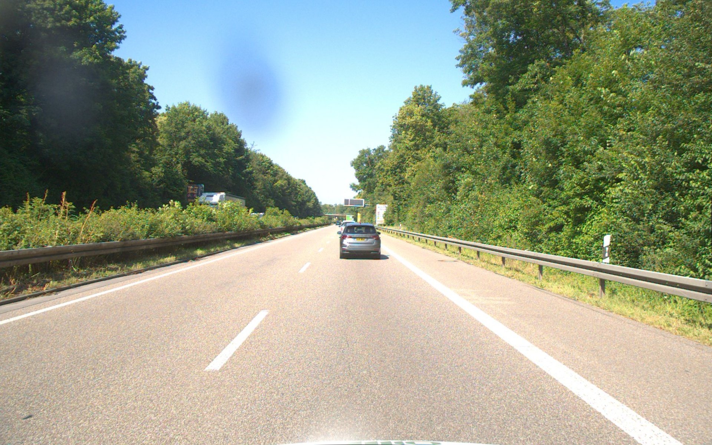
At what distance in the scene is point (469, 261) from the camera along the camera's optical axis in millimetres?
23086

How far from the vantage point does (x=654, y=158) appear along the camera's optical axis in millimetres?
14313

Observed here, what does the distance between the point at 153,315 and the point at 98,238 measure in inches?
320

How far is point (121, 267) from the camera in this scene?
16.2m

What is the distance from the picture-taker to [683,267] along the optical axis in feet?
37.5

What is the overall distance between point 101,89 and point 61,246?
40.6 meters

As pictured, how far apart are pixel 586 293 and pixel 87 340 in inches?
382

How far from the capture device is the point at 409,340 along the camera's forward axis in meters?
7.67

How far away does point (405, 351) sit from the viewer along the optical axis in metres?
7.04

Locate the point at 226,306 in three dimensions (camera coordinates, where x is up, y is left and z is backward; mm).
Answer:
(-1466, 2368, -10478)

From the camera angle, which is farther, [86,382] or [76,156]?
[76,156]

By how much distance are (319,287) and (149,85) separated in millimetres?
69461

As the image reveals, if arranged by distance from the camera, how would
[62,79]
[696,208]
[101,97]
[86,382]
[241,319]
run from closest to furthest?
1. [86,382]
2. [241,319]
3. [696,208]
4. [62,79]
5. [101,97]

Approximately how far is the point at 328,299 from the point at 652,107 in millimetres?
10557

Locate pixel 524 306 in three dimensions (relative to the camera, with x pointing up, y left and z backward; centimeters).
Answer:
(-153, -297, -1095)

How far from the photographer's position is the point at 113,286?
1339cm

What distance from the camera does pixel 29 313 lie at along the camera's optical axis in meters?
9.54

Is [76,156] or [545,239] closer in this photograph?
[545,239]

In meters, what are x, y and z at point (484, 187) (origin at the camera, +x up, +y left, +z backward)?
(1.77, -7.17, -35.00)

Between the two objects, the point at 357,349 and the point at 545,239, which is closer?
the point at 357,349

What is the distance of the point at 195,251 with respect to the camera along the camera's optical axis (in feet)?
79.3

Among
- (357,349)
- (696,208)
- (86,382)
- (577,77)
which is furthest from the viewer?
(577,77)

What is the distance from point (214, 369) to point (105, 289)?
769 cm
